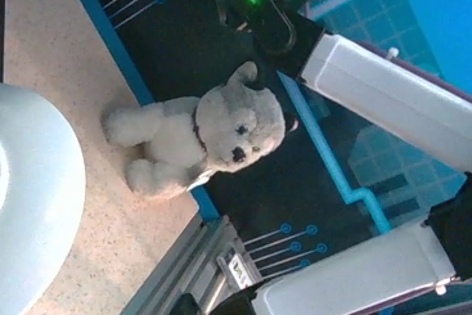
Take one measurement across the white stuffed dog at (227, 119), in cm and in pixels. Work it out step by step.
Real size ≈ 19.5 cm
Edge pixels: (144, 154), (277, 99)
Size in pixels = √((277 - 144)² + (154 - 99)²) = 144 px
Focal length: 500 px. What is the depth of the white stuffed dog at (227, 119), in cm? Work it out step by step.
Distance = focal length · real size / size in pixels = 500 · 19.5 / 144 = 67.7 cm
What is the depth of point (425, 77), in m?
0.46
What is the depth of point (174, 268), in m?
0.69
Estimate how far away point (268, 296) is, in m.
0.51
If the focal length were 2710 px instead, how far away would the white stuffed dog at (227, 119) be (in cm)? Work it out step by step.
Distance = focal length · real size / size in pixels = 2710 · 19.5 / 144 = 367.0 cm
